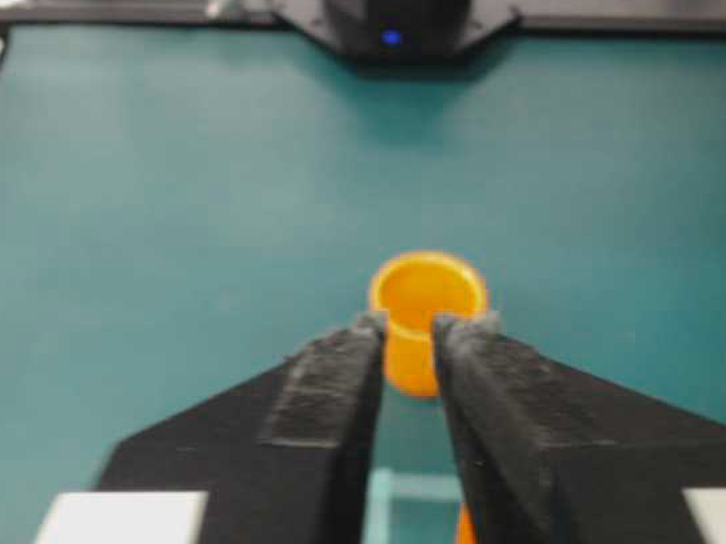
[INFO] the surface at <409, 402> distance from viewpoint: 483mm
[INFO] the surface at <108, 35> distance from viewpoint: 724mm
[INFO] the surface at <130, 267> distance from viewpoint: 552mm
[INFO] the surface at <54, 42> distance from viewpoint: 716mm
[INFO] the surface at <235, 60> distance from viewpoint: 703mm
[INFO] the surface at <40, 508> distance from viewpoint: 439mm
